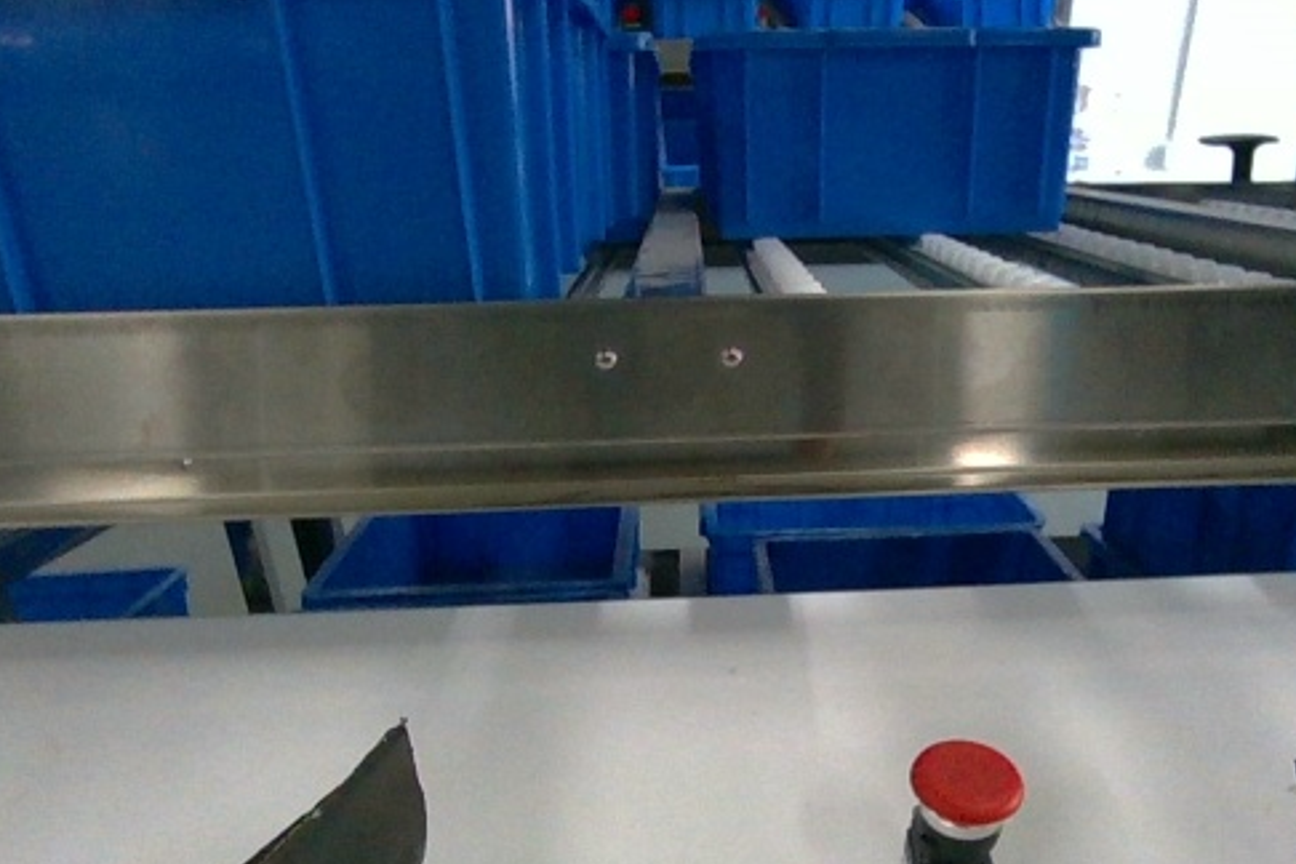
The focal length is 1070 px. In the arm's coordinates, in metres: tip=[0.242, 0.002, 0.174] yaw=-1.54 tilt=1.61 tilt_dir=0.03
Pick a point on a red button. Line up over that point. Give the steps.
Red button: pixel (958, 838)
Going straight down, the gripper lands: below the picture
Error right in the picture: about 0.059 m
Error up in the picture: about 0.192 m
Picture right, in the arm's axes = (cos(yaw), sin(yaw)) = (cos(-1.54), sin(-1.54)) = (0.031, -1.000)
Picture up, in the arm's axes = (-sin(yaw), cos(yaw)) = (1.000, 0.031)
Move = error right * picture right + error up * picture up = 0.059 * (0.031, -1.000) + 0.192 * (1.000, 0.031) = (0.194, -0.053) m
New position = tip + move = (0.242, 0.002) + (0.194, -0.053) = (0.436, -0.051) m
Length of the move = sqrt(0.194^2 + (-0.053)^2) = 0.201 m
Already lined up (within 0.02 m)? 0.201 >= 0.02, so no
